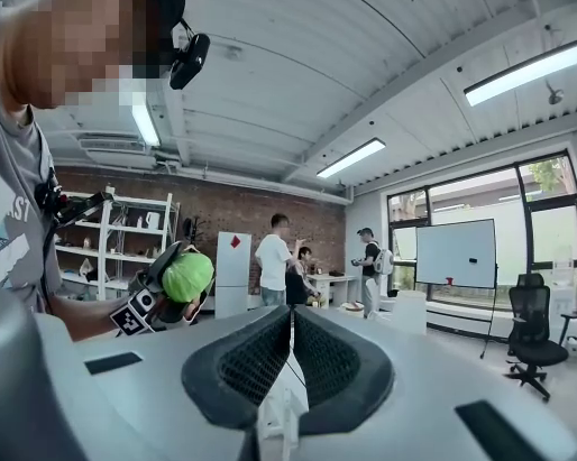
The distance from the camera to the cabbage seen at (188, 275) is 0.242 metres.
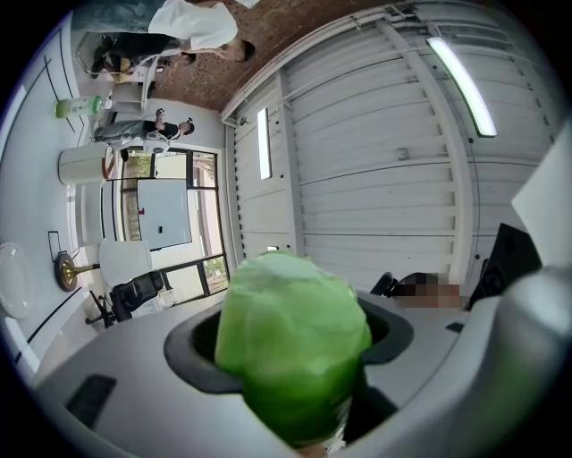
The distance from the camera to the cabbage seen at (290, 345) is 0.051 metres.
